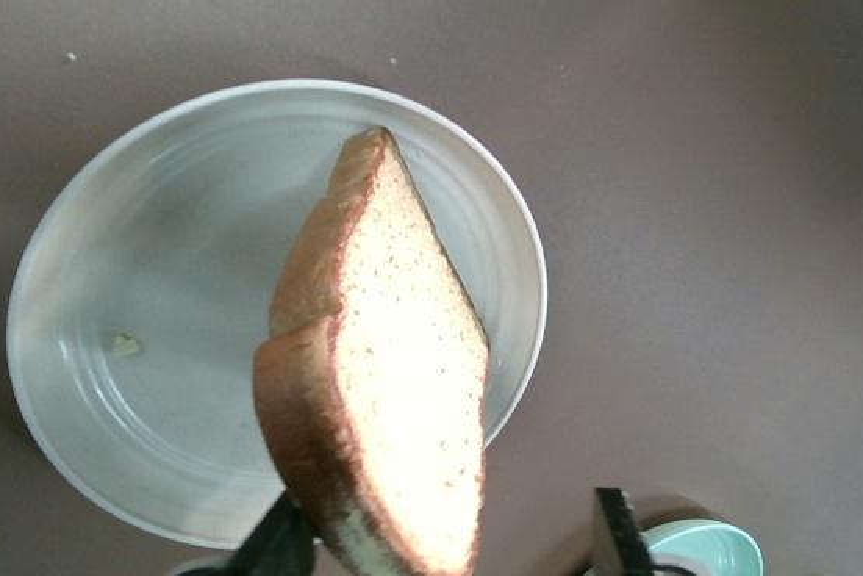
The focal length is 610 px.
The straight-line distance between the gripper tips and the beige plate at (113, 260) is 14.9 cm.
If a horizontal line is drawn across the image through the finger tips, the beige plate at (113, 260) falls above it.
